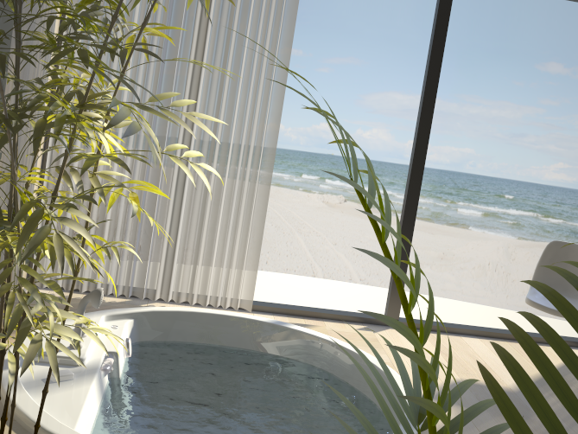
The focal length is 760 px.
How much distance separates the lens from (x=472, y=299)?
15006 mm

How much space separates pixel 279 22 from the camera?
13.2 ft

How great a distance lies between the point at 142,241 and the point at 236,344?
857 mm

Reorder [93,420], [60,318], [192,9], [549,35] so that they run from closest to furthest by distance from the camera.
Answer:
[60,318]
[93,420]
[192,9]
[549,35]

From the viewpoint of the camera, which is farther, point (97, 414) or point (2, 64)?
point (97, 414)

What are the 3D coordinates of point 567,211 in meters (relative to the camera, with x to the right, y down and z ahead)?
(5.30, -0.11, 14.46)

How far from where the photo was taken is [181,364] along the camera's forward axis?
3.45 metres

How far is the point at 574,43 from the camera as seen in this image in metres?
14.0

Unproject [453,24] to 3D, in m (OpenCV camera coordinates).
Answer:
(3.13, -3.66, 14.24)

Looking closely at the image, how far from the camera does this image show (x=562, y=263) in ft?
14.1

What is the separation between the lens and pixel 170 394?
312cm

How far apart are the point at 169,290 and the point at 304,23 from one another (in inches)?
426

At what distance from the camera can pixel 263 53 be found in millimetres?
4045

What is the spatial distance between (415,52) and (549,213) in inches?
158

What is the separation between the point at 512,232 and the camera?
14697 millimetres

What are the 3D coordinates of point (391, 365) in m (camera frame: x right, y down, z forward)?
(0.47, 0.67, 3.52)

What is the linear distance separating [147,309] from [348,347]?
0.96 m

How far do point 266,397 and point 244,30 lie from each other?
191 centimetres

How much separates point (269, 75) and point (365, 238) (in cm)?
1108

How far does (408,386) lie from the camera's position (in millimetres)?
1002

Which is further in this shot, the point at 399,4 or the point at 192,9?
the point at 399,4

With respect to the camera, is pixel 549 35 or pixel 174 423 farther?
pixel 549 35

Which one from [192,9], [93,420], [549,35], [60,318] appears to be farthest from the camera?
[549,35]
